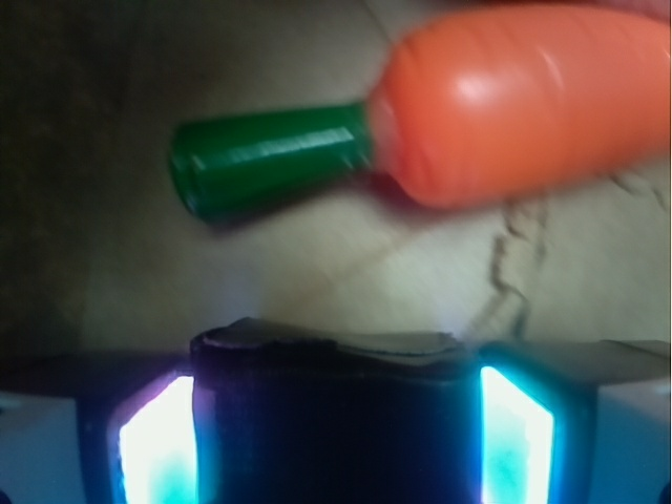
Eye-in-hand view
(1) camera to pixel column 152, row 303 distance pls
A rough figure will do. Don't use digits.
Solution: Nine centimetres.
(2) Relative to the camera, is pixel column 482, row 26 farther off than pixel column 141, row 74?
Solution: Nope.
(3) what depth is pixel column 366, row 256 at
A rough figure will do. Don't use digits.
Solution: Eight centimetres.
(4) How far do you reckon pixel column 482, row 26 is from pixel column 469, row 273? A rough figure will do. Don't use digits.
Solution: Five centimetres.
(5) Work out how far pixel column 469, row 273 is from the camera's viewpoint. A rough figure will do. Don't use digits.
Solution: Eight centimetres.
